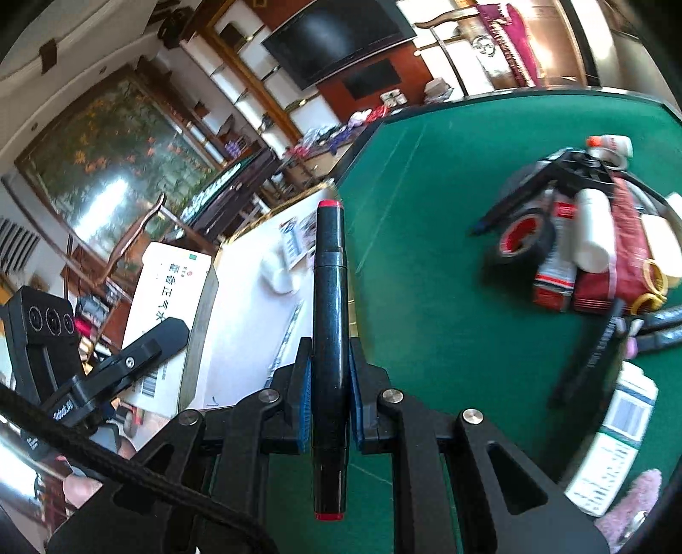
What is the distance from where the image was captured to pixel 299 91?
2.122 meters

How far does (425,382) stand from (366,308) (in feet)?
0.322

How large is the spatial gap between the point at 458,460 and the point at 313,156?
253.1cm

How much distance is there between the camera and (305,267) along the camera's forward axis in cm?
31.2

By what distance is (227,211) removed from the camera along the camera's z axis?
1511mm

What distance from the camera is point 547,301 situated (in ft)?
0.456

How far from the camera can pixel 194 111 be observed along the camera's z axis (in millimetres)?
2499

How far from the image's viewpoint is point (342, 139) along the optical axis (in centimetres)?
206.8

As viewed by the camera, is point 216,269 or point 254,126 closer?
point 216,269

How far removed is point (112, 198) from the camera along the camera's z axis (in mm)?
2041

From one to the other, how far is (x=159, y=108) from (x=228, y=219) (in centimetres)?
227.0

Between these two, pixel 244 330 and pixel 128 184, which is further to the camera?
pixel 128 184

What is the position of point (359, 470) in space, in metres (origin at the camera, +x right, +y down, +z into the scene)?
(0.024, 0.137, 0.152)

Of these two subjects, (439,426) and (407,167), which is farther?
(407,167)

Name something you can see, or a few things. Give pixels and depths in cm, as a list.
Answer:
- green table (426, 191): 31.2 cm

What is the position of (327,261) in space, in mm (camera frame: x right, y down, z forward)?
(1, -8, 112)

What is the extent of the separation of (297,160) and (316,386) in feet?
8.206

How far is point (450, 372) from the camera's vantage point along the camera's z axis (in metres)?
0.166
